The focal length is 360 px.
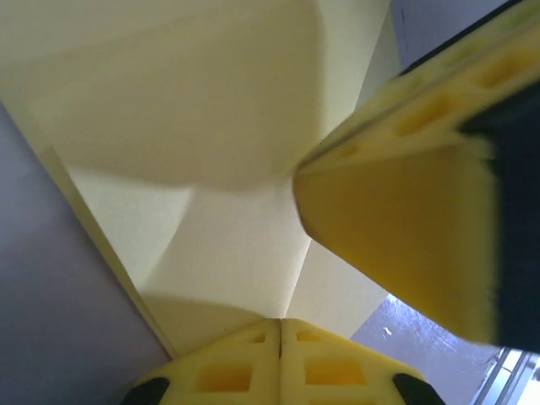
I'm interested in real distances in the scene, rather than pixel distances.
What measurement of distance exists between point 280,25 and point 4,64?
55 millimetres

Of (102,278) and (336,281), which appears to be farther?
(336,281)

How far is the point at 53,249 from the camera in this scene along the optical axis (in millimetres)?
61

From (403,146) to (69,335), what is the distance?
2.58 inches

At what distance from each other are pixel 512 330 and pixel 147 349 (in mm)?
66

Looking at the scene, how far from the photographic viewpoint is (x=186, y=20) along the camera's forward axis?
2.73 inches

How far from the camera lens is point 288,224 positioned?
9.3cm

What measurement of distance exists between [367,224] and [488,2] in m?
0.133

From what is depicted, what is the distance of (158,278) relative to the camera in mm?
73

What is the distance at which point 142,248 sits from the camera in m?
0.071

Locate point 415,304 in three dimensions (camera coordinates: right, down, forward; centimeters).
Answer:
(2.5, 1.7, 6.0)

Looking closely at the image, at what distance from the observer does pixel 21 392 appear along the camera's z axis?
0.202ft

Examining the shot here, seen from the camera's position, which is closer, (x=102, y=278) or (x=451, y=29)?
(x=102, y=278)

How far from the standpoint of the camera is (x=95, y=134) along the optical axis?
6.3cm

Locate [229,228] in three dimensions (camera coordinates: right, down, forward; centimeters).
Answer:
(-0.9, 0.6, 8.2)

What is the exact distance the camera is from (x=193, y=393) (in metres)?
0.060

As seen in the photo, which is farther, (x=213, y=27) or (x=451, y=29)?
(x=451, y=29)

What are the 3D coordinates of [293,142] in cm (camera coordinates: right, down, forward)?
(0.6, -1.5, 9.0)

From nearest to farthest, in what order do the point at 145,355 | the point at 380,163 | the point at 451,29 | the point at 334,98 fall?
the point at 380,163 < the point at 145,355 < the point at 334,98 < the point at 451,29

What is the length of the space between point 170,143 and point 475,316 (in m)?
0.061

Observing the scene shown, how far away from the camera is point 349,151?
6.2 cm

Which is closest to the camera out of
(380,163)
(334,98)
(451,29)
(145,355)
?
(380,163)

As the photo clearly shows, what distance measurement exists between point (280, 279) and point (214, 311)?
0.020 metres
